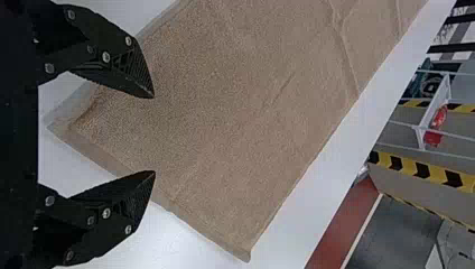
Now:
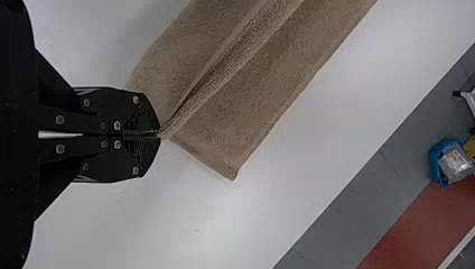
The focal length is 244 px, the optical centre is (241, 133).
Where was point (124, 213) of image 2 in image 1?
out of view
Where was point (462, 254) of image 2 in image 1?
[363, 234]
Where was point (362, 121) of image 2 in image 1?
[325, 197]
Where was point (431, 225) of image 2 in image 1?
[344, 218]
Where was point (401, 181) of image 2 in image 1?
hidden
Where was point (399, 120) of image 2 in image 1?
[347, 188]
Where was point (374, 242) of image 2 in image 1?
hidden
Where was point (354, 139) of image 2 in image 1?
[321, 211]
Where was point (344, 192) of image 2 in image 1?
hidden
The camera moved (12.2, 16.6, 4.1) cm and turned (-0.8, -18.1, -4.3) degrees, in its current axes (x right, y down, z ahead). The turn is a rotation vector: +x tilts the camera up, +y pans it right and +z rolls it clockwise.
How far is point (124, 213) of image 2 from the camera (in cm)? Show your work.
Same point in image 1: out of view, so can't triangulate
Estimated depth ≈ 31.2 cm
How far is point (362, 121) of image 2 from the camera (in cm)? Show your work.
Same point in image 1: (325, 197)
Lens distortion: small
Corrected for the turn = (325, 197) rotated by (0.8, 18.1, 4.3) degrees = (418, 215)
Parallax in y = 215 − 121 = 94 px
Pixels from centre = 215 − 133 = 82 px
Depth = (focal length × move down − pixels from centre × move ahead) / parallax = (244 × 16.6 − 82 × 4.1) / 94 = (4050.4 − 336.2) / 94 = 3714.2 / 94 = 39.5 cm
